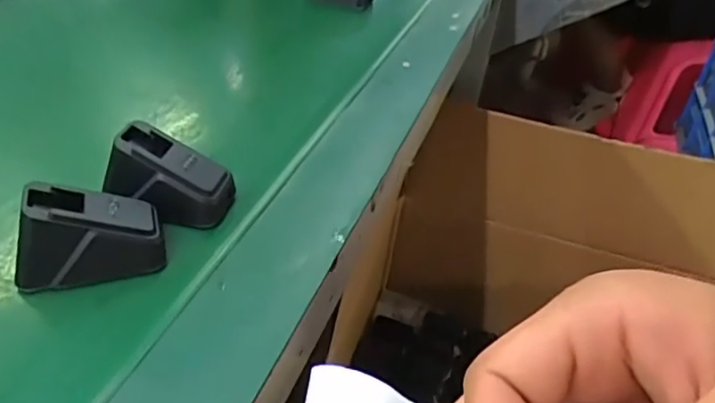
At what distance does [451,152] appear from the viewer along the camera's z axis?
2.567ft

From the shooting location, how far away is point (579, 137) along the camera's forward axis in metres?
0.786

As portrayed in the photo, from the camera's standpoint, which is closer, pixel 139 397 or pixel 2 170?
pixel 139 397

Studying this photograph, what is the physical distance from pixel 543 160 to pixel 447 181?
5.18 inches

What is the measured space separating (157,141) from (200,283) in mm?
92

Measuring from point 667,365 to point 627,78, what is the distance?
5.001 ft

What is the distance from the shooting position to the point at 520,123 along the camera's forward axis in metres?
0.777

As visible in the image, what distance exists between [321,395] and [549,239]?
727 mm

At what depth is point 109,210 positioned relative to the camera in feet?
0.975

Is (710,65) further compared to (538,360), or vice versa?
(710,65)

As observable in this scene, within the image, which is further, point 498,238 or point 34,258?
point 498,238

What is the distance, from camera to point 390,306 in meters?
1.054

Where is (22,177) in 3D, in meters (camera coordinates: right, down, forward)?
(-0.994, -0.070, 1.774)

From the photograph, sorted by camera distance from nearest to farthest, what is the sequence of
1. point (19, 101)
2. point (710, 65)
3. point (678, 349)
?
point (678, 349) → point (710, 65) → point (19, 101)

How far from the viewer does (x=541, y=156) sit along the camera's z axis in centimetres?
80.9

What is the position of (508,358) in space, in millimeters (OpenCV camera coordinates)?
(39, 41, 154)

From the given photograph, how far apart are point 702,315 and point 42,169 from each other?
6.537 feet

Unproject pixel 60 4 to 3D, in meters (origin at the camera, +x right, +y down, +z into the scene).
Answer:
(-0.702, -0.466, 1.411)

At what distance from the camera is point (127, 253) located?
0.295 metres

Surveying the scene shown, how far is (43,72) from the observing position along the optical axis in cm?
161.9

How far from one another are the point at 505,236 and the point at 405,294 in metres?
0.209

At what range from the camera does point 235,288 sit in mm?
305

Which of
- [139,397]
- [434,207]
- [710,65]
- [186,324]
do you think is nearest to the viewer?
[139,397]
